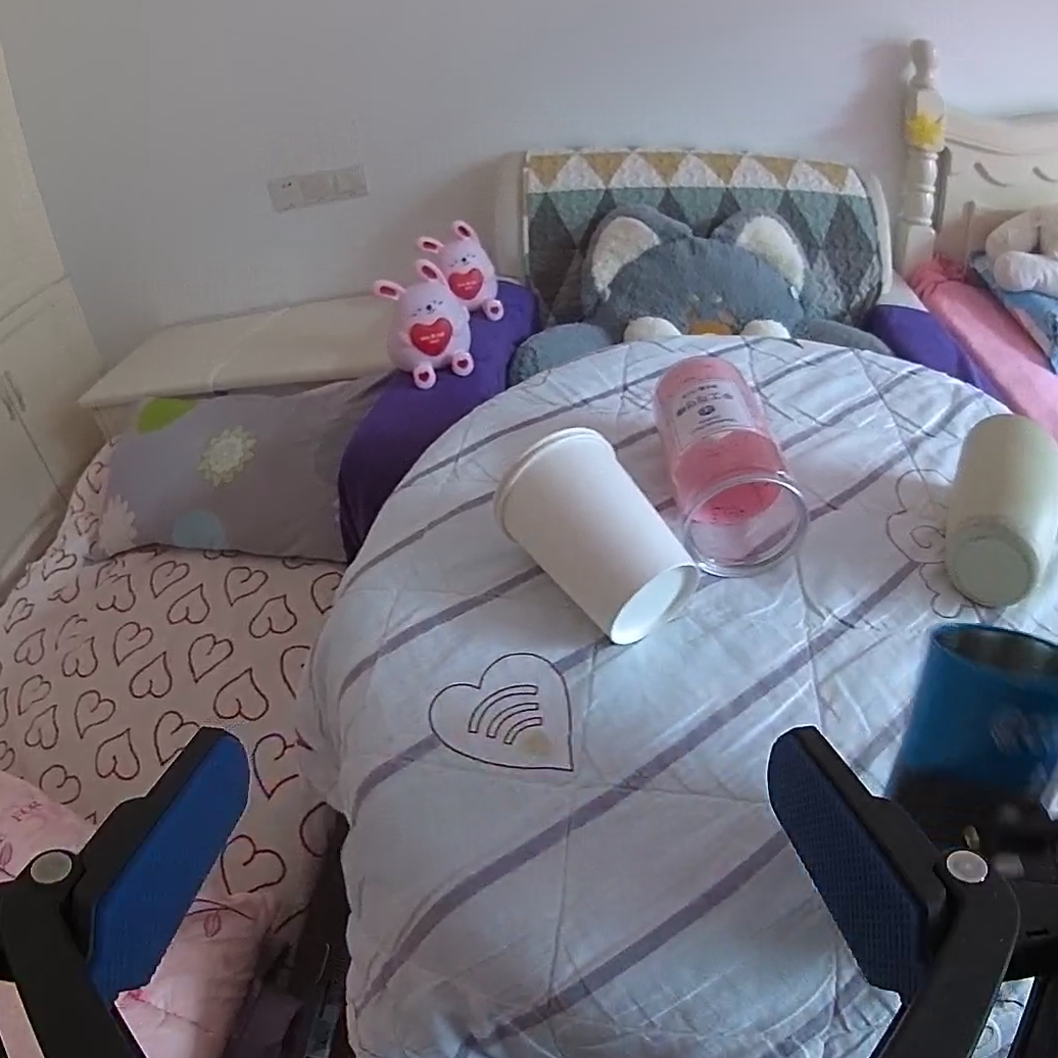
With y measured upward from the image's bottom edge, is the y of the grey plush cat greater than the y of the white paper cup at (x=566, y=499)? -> yes
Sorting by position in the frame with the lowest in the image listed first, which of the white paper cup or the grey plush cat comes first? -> the white paper cup
